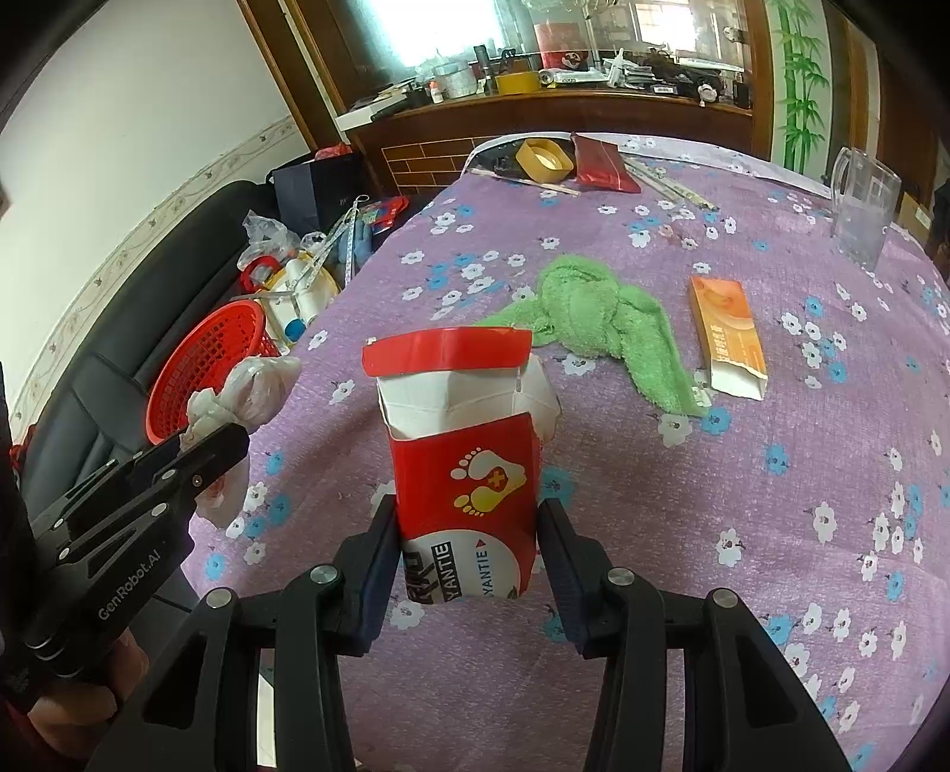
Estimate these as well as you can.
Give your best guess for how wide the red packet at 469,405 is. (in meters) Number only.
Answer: 0.045
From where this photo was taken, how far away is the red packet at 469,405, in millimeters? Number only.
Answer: 103
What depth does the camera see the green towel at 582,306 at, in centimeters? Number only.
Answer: 21.7
